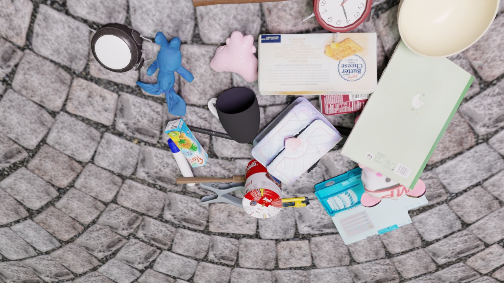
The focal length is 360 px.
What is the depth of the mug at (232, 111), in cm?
75.2
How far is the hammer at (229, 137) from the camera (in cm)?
81.7
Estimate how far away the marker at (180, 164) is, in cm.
85.8
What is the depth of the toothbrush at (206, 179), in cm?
87.0
